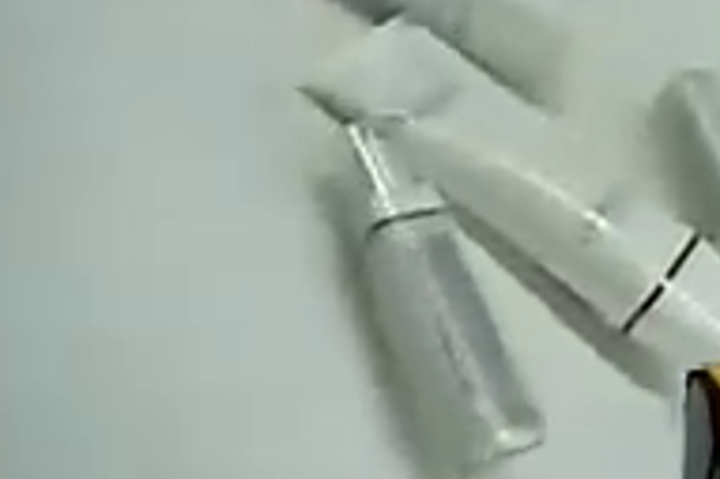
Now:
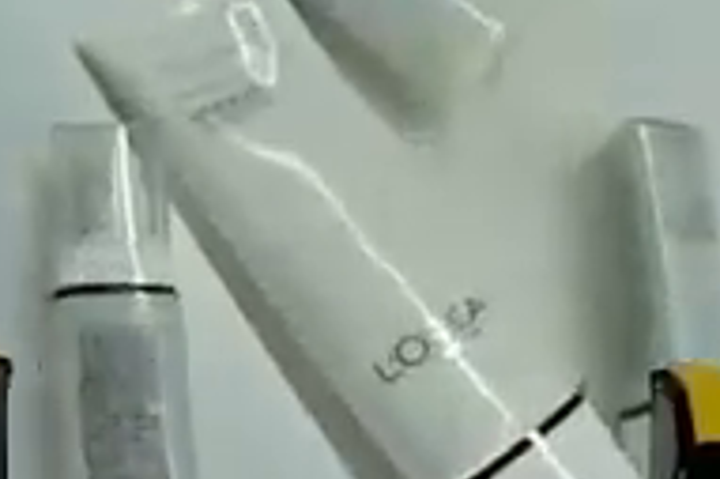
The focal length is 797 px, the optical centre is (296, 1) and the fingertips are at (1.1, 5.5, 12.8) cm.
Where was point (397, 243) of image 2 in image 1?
[555, 173]
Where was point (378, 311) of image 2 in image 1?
[557, 215]
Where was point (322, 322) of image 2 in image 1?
[526, 228]
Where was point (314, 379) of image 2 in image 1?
[528, 264]
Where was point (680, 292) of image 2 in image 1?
out of view
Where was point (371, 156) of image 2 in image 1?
[523, 123]
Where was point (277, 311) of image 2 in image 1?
[493, 227]
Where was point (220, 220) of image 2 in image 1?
[441, 178]
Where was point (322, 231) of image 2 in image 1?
[508, 174]
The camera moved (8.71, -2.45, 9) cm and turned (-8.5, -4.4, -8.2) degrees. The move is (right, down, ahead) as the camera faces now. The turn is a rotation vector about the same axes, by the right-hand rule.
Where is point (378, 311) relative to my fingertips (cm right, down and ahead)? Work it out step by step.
Match in image 1: (557, 215)
Lens distortion: too large to triangulate
Depth by eye ≈ 16.9 cm
Right of the camera ≈ 1.9 cm
Down from the camera ≈ 7.0 cm
Offset = (right, down, depth) − fingertips = (1.9, 7.0, 16.9) − (1.1, 5.5, 12.8) = (0.8, 1.5, 4.1) cm
Is that point where the fingertips would close? no
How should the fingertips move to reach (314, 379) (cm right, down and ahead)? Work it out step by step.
Match in image 1: (528, 264)
Lens distortion: large, but it has little effect on this depth
Corrected for the turn = (528, 264) rotated by (8.5, 4.4, 8.2) degrees = (554, 177)
Shift in x = 554 − 314 = 240 px
Pixels from centre = 554 − 296 = 258 px
Depth = (focal length × move right − pixels from centre × move ahead) ÷ shift = (797 × 8.71 − 258 × 9) ÷ 240 = (6941.87 − 2322) ÷ 240 = 4619.87 ÷ 240 = 19.2 cm
Right of the camera ≈ 0.5 cm
Down from the camera ≈ 9.9 cm
Offset = (right, down, depth) − fingertips = (0.5, 9.9, 19.2) − (1.1, 5.5, 12.8) = (-0.6, 4.4, 6.4) cm
Is that point where the fingertips would close? no
